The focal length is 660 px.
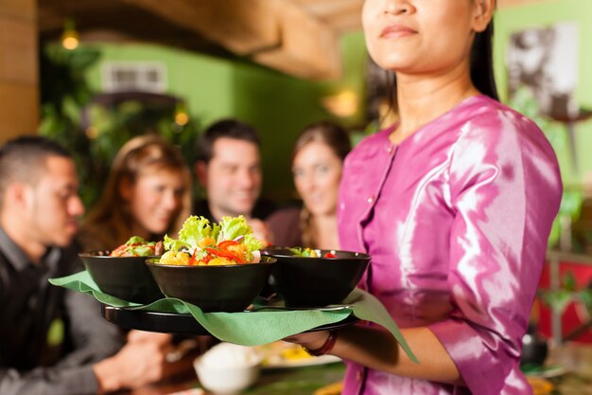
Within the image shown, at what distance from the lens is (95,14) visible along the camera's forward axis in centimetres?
823

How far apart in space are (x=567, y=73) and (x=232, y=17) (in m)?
4.23

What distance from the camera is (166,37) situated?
9.29 metres

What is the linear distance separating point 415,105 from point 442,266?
0.29m

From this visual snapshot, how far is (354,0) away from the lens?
24.8 feet

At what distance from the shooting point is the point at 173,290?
76 centimetres

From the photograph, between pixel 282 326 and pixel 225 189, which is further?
pixel 225 189

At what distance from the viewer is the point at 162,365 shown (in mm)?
2051

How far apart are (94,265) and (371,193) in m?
0.45

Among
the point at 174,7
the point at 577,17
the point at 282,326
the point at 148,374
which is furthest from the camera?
the point at 577,17

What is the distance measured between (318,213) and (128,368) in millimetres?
1313

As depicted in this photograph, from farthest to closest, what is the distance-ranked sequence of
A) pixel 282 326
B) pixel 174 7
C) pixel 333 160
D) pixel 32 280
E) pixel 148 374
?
pixel 174 7, pixel 333 160, pixel 32 280, pixel 148 374, pixel 282 326

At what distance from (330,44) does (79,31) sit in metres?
3.41

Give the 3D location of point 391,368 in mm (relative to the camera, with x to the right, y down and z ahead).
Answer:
(129, 232, 899)

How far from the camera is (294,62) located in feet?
25.4

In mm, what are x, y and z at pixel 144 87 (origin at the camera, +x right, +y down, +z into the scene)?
(-2331, -1685, 10141)

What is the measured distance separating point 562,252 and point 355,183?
19.4 ft

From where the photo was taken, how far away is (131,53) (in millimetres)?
10156

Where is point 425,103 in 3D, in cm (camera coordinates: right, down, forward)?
(21, -15, 109)

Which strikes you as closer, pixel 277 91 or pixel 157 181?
pixel 157 181

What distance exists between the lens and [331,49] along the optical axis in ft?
29.5

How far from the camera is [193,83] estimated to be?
33.7ft

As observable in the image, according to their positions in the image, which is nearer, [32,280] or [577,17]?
[32,280]
